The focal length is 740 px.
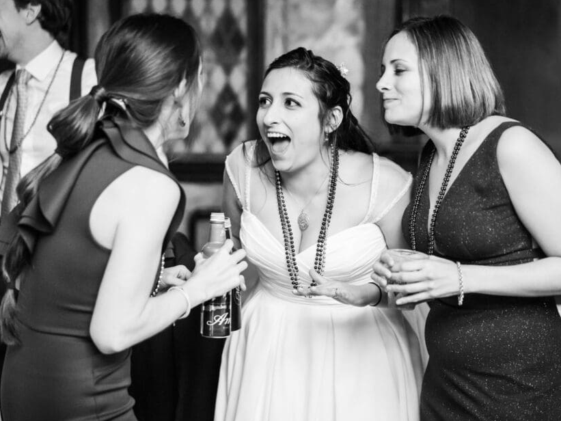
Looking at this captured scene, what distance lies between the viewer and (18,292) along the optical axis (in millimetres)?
1666

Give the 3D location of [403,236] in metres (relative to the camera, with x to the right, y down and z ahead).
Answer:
(0.39, 0.08, 2.36)

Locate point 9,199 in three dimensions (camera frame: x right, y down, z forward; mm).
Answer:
(-1291, -54, 3532)

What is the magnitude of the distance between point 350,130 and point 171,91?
3.53ft

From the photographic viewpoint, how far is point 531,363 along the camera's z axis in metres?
1.87

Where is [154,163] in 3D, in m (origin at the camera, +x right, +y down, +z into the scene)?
(-0.26, -0.10, 1.52)

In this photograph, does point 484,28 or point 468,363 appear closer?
point 468,363

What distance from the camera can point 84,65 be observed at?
3.70m

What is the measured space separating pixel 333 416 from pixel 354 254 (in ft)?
1.67

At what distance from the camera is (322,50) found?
4491mm

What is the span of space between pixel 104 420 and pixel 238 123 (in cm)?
323

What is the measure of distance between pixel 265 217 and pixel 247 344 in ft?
1.41

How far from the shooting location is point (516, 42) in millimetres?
4648

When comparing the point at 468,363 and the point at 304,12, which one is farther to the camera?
the point at 304,12

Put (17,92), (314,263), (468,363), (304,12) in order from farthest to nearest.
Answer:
(304,12) > (17,92) > (314,263) > (468,363)

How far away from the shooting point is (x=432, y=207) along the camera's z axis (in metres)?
2.06

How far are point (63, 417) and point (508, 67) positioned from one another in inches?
154

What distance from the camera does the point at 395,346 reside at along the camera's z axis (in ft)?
7.70

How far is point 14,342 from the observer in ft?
5.24

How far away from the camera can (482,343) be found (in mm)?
1904

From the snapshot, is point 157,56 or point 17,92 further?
point 17,92

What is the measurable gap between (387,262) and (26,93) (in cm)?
251

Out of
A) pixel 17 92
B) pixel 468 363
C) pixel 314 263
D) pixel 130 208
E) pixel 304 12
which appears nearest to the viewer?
pixel 130 208
